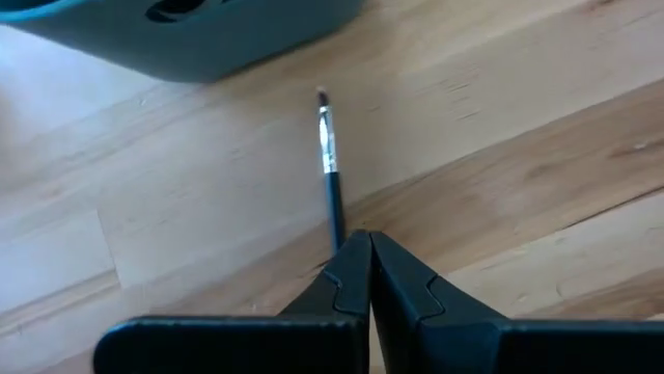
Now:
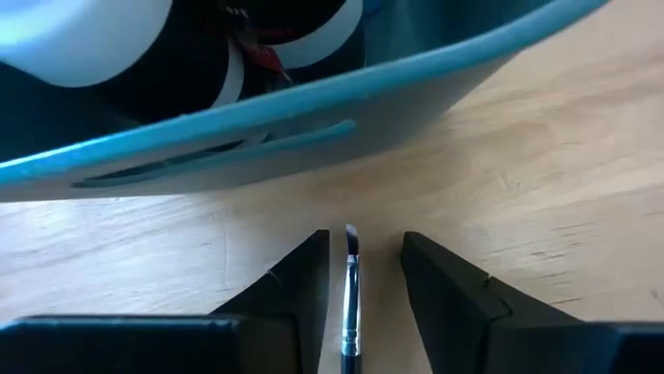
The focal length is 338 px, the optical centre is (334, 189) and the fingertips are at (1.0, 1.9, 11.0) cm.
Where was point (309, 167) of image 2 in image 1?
[283, 48]
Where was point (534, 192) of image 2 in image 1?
[448, 43]
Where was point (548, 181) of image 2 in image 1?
[457, 33]
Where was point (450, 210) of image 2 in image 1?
[387, 67]
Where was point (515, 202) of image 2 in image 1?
[433, 53]
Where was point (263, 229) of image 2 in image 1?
[251, 112]
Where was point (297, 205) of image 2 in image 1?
[274, 85]
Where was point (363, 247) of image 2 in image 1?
[331, 100]
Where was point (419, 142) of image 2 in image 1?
[359, 25]
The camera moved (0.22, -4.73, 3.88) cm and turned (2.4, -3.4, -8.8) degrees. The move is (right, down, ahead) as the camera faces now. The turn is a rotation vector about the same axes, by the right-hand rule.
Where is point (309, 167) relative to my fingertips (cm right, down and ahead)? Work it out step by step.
Same point in image 1: (283, 48)
Lens distortion: small
With the camera's turn undone = (283, 48) rotated by (-2.4, 3.4, 8.8) degrees = (325, 61)
Parallax in y = 61 - 167 = -106 px
Pixels from centre = 61 - 189 = -128 px
Depth = (focal length * move down - pixels from centre * move ahead) / parallax = (338 * (-4.73) - (-128) * 3.88) / (-106) = (-1598.74 - (-496.64)) / (-106) = -1102.1 / (-106) = 10.4 cm
Right of the camera = (x - centre x) * depth / focal length = (309 - 334) * 10.4 / 338 = -0.8 cm
Down from the camera = (y - centre y) * depth / focal length = (167 - 189) * 10.4 / 338 = -0.7 cm
From the fingertips = (right, down, depth) - fingertips = (-0.8, -0.7, 10.4) - (1.0, 1.9, 11.0) = (-1.8, -2.6, -0.6) cm
Would closing now pinch that exact spot? no
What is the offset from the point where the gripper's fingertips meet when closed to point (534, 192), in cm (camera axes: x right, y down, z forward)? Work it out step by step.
Same point in image 1: (448, 43)
Lens distortion: small
With the camera's turn undone = (448, 43) rotated by (-2.4, 3.4, 8.8) degrees = (489, 77)
Parallax in y = 77 - 192 = -115 px
Pixels from centre = 77 - 189 = -112 px
Depth = (focal length * move down - pixels from centre * move ahead) / parallax = (338 * (-4.73) - (-112) * 3.88) / (-115) = (-1598.74 - (-434.56)) / (-115) = -1164.18 / (-115) = 10.1 cm
Right of the camera = (x - centre x) * depth / focal length = (534 - 334) * 10.1 / 338 = 6.0 cm
Down from the camera = (y - centre y) * depth / focal length = (192 - 189) * 10.1 / 338 = 0.1 cm
From the fingertips = (right, down, depth) - fingertips = (6.0, 0.1, 10.1) - (1.0, 1.9, 11.0) = (5.0, -1.8, -0.9) cm
Would closing now pinch that exact spot? no
